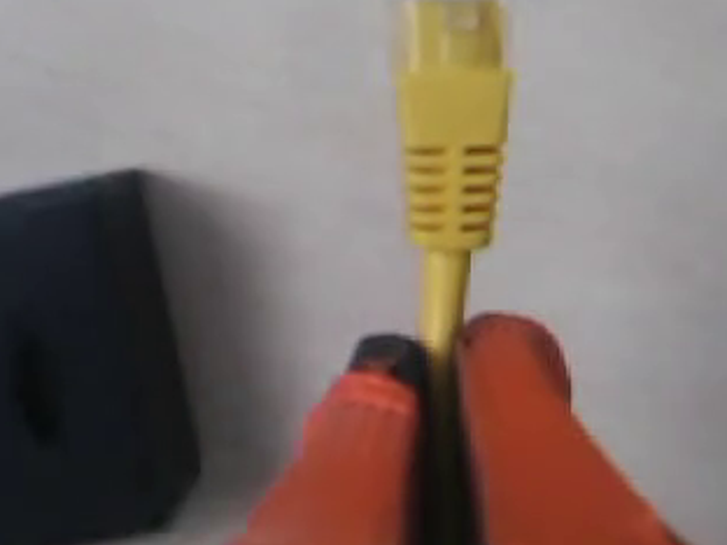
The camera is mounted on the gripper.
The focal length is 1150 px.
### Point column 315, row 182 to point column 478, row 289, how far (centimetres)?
3.2 centimetres

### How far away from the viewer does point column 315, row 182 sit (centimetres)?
18.5 centimetres

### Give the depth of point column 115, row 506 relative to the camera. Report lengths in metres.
0.174 metres

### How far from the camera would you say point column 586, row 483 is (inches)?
3.5 inches

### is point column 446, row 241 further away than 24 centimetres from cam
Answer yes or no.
No

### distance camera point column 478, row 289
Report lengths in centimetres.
18.8 centimetres

